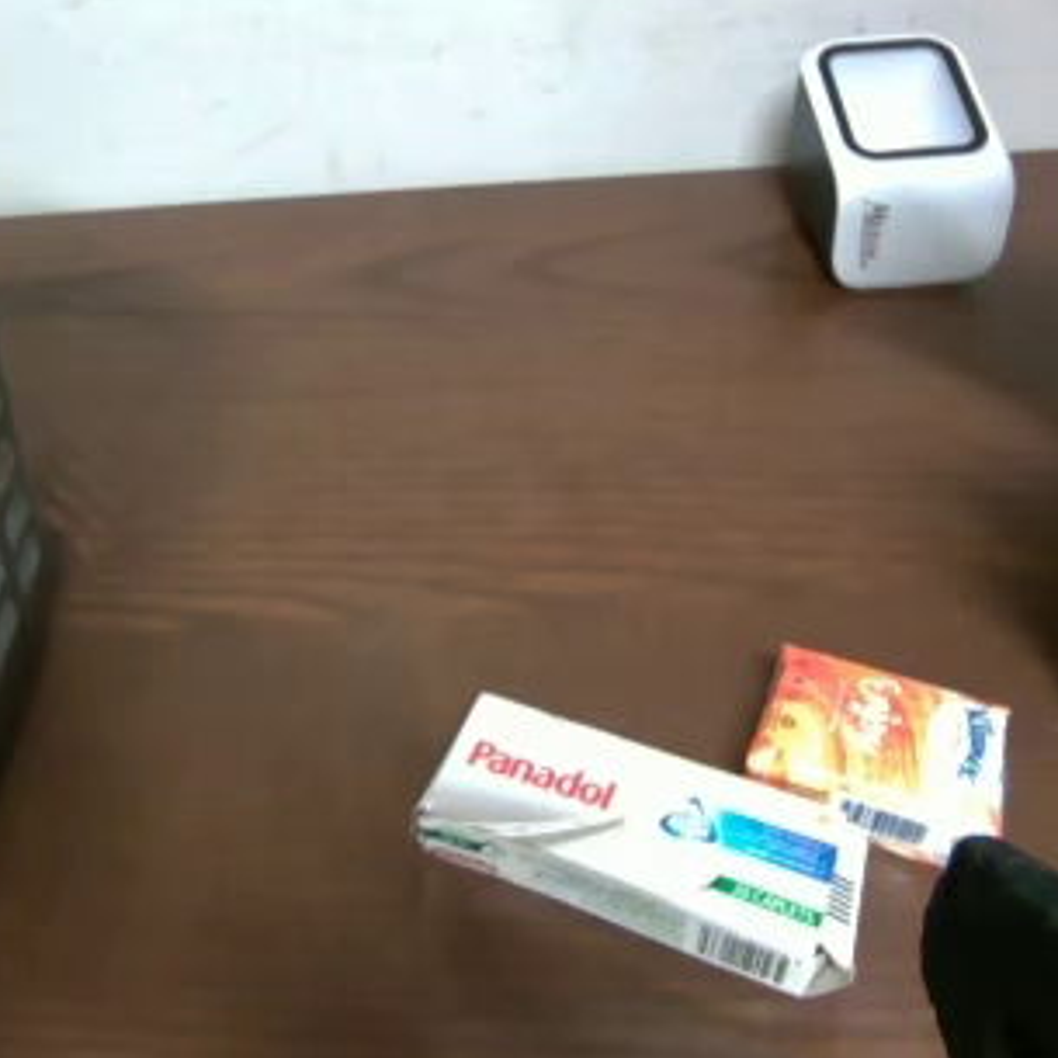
nearer of the white cardboard Panadol box and the white cube scanner	The white cardboard Panadol box
grip width for the white cardboard Panadol box	5 cm
the white cardboard Panadol box estimated length	13 cm
